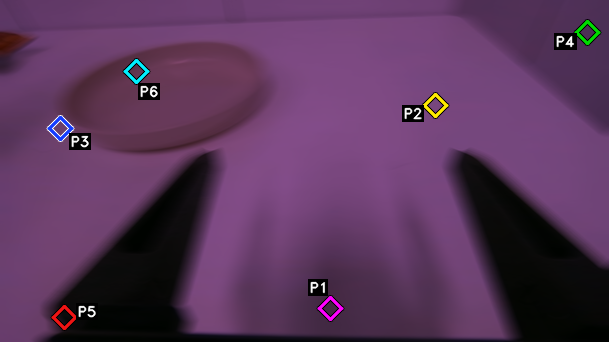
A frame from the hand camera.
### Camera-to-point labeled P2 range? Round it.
around 0.32 m

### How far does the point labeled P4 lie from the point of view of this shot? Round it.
around 0.46 m

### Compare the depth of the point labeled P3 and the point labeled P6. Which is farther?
the point labeled P6

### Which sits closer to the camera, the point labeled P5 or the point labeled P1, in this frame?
the point labeled P5

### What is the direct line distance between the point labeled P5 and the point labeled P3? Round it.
around 0.33 m

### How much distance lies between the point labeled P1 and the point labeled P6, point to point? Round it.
around 0.35 m

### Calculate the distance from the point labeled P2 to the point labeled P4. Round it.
around 0.34 m

